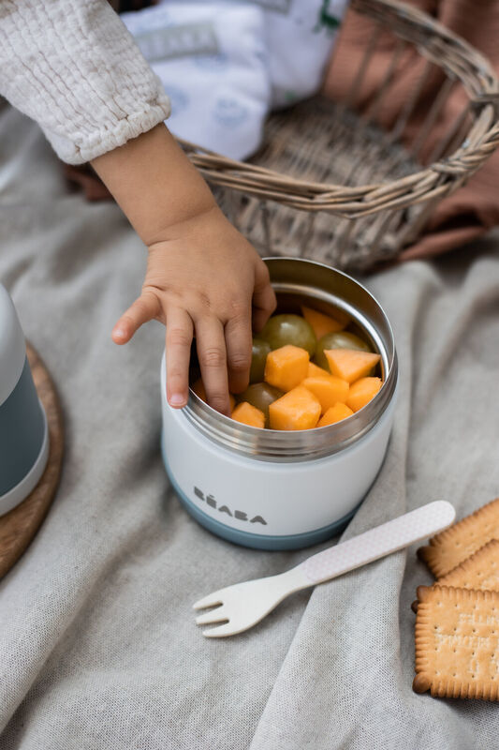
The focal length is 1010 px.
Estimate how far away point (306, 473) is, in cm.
41.2
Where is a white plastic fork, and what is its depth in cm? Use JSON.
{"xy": [317, 569], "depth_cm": 44.0}
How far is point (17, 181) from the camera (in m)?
0.579
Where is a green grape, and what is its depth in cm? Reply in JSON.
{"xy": [289, 333], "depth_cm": 44.4}
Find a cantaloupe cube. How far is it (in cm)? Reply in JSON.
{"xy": [350, 363], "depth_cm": 43.3}
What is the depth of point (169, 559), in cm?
46.4
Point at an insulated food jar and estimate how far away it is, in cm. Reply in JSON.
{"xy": [279, 460], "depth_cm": 40.8}
